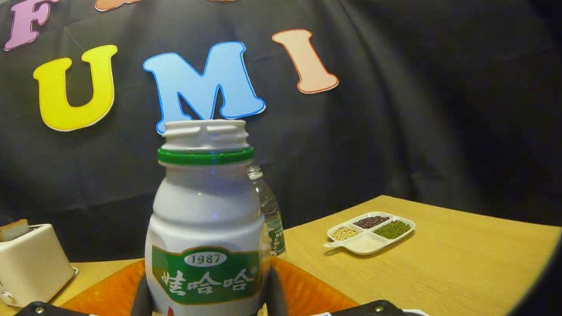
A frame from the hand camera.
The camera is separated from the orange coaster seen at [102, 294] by 7.2 cm.
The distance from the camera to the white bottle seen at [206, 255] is 8.3 cm.
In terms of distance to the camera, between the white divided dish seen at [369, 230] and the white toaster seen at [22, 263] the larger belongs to the white divided dish.
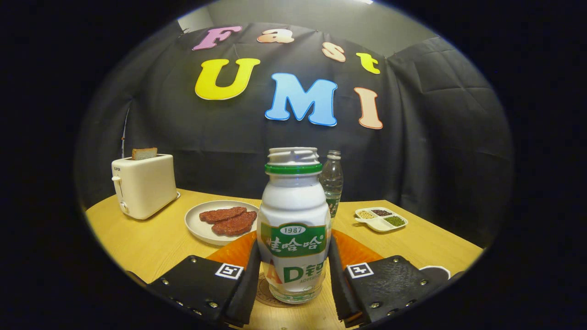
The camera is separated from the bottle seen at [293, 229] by 8.7 cm.
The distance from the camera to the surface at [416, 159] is 71.2 cm.
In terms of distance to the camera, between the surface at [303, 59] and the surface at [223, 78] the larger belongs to the surface at [303, 59].
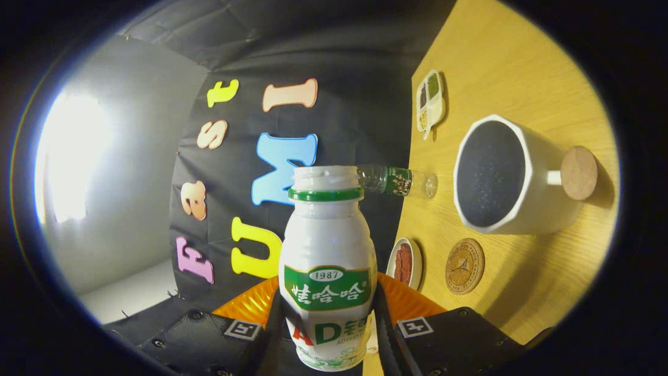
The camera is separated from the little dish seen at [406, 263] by 32.9 cm.
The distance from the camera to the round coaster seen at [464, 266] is 17.9 cm.
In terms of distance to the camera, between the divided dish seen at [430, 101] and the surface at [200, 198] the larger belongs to the surface at [200, 198].
